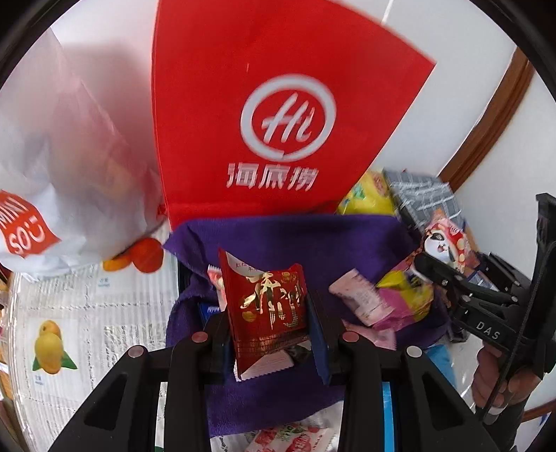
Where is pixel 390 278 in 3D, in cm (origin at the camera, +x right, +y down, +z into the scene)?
(13.7, 6.2, 23.2)

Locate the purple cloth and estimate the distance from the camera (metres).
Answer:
(288, 239), 0.270 metres

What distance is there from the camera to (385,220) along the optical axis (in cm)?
31.6

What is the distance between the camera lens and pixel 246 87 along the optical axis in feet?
0.439

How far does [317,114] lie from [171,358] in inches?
7.54

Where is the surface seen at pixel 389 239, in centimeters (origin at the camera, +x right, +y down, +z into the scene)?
(17.8, 1.9, 31.1)

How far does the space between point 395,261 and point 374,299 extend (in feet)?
0.349

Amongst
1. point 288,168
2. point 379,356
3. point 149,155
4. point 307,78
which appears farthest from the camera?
point 149,155

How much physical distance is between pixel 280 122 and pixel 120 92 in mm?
191

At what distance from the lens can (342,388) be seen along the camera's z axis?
148 millimetres

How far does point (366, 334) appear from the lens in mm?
190

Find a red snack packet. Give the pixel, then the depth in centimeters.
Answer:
(265,306), 9.4 centimeters

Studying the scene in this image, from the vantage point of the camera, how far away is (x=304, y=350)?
16.3 cm

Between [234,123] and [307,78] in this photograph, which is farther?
[234,123]

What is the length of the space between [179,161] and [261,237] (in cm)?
12.8

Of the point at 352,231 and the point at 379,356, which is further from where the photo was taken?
the point at 352,231

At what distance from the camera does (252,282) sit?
3.89 inches

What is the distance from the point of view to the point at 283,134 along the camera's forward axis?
17.8 centimetres

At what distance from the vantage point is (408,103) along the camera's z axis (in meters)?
0.158
